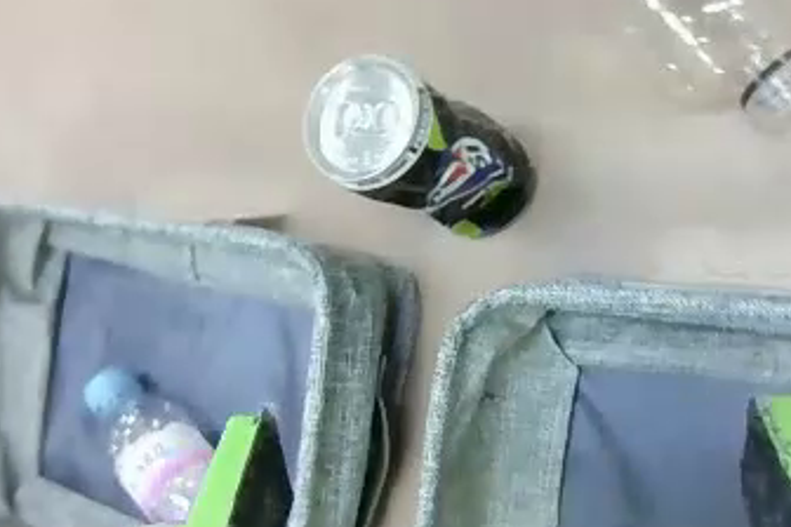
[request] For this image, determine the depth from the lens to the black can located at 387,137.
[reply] 33.0 cm
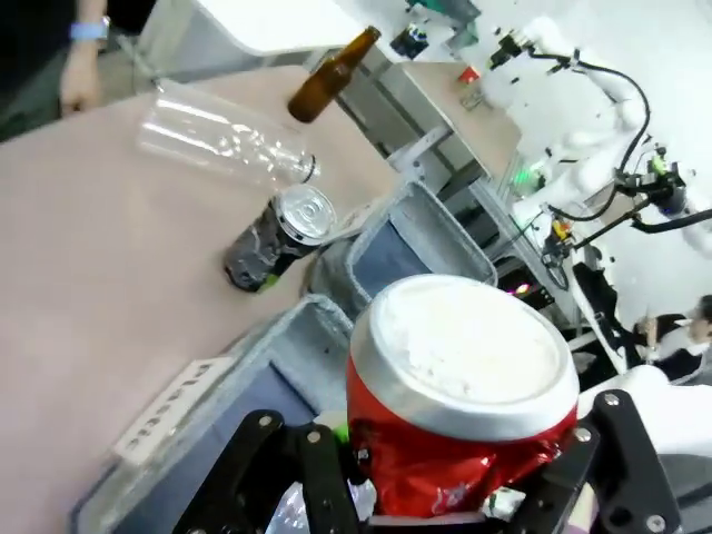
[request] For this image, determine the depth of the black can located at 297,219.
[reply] 32.8 cm
